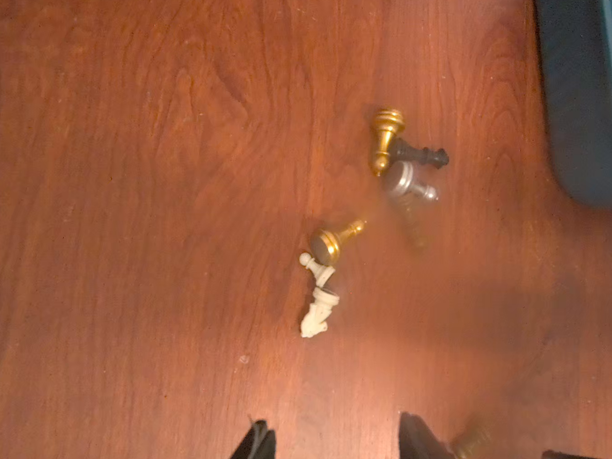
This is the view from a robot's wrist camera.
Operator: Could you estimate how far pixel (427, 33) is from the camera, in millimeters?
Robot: 264
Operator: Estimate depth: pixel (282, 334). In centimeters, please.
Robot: 20.5
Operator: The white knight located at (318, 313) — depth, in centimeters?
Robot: 19.9
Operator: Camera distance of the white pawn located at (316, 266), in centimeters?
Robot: 20.8
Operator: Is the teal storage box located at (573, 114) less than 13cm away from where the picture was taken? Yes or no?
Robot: no
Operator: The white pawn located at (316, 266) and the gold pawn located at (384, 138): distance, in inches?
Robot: 4.0
